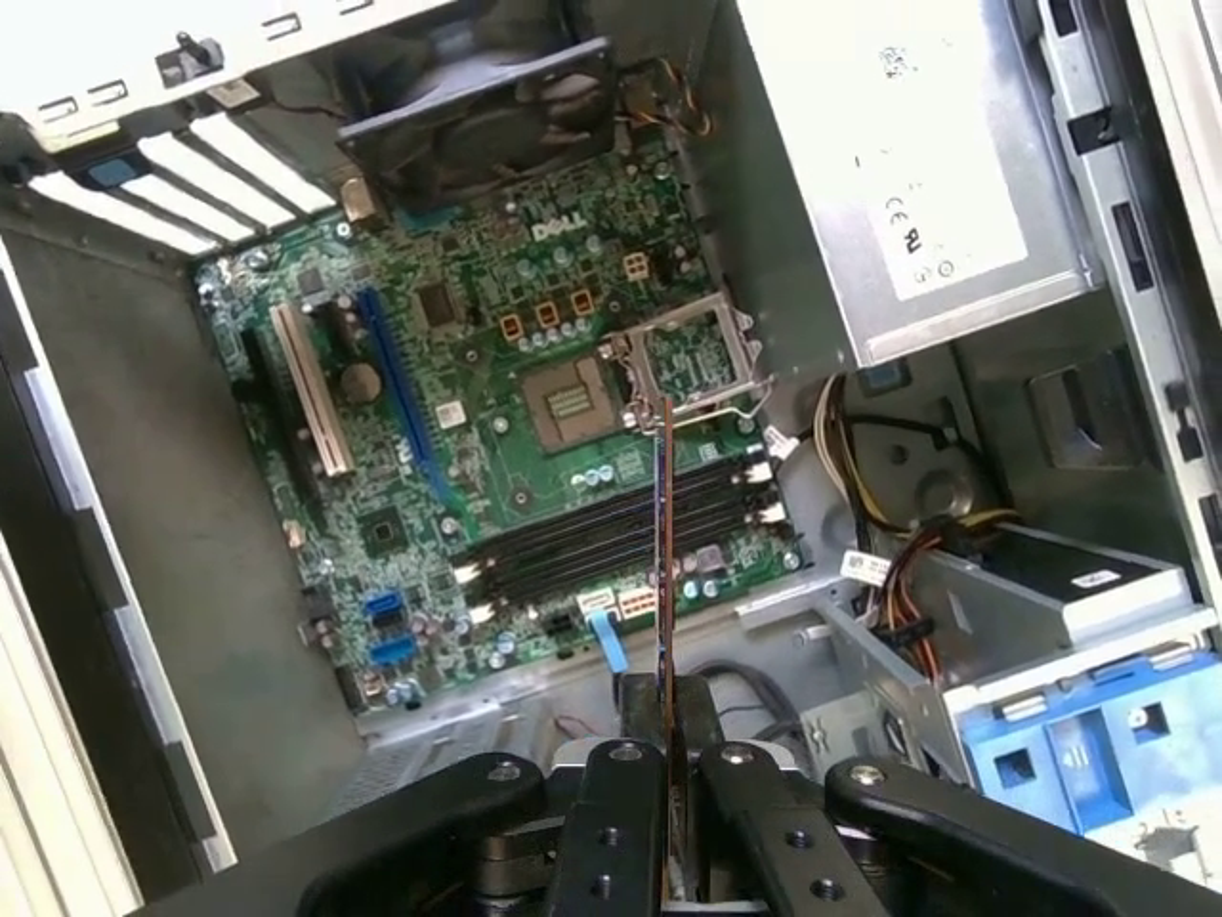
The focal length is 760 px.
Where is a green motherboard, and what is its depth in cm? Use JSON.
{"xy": [451, 329], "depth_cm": 37.4}
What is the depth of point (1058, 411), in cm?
23.7
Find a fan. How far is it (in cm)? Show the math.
Location: (485, 100)
Edges: (341, 145), (610, 52)
Span in pixels = sqrt((610 - 341)^2 + (145 - 52)^2) = 285 px
Real span ≈ 8.9 cm
Distance = focal length * real span / span in pixels = 760 * 8.9 / 285 = 23.7 cm
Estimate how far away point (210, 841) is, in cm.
23.5
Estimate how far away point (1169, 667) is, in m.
0.233
